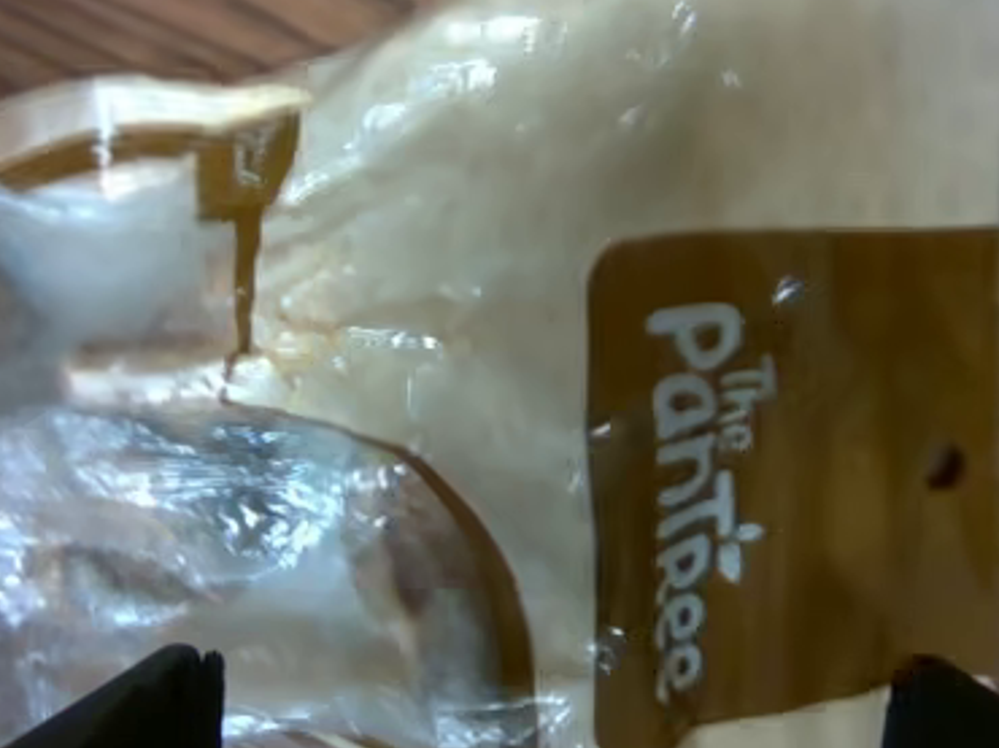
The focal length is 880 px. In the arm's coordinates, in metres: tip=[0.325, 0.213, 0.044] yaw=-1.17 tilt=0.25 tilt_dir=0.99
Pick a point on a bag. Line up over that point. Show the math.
Bag: at (463, 406)
Spot straight below the gripper: (600, 535)
Gap right in the image: about -0.022 m
Gap up in the image: about 0.020 m
Image right, in the arm's axes = (cos(yaw), sin(yaw)) = (cos(-1.17), sin(-1.17)) = (0.390, -0.921)
Image up, in the arm's axes = (-sin(yaw), cos(yaw)) = (0.921, 0.390)
Move = gap right * image right + gap up * image up = -0.022 * (0.390, -0.921) + 0.020 * (0.921, 0.390) = (0.010, 0.028) m
Target = tip + move = (0.325, 0.213) + (0.010, 0.028) = (0.335, 0.241) m
Length of the move = sqrt(0.010^2 + 0.028^2) = 0.030 m
Lined up already (within 0.02 m)? 0.030 >= 0.02, so no
